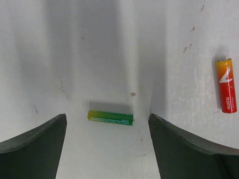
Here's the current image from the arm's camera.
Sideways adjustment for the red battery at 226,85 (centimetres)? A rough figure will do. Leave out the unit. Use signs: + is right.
+9
